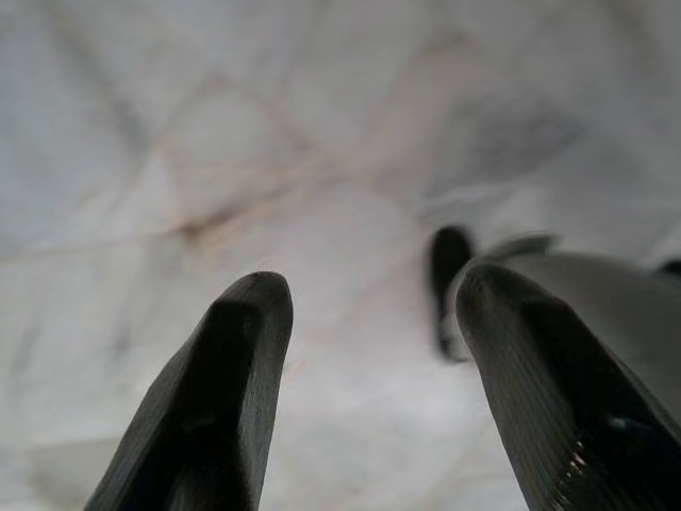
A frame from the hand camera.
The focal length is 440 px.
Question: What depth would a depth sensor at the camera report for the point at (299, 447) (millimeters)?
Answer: Estimated at 695 millimeters.

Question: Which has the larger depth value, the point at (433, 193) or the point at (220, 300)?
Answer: The point at (433, 193) is the more distant one.

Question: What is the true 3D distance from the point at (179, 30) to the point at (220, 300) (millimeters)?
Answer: About 815 millimeters.

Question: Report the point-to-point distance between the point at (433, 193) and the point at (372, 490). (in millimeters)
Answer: I'd say 476 millimeters.

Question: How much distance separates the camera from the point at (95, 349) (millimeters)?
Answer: Roughly 767 millimeters.

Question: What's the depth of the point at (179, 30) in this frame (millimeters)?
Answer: It's roughly 739 millimeters from the lens.

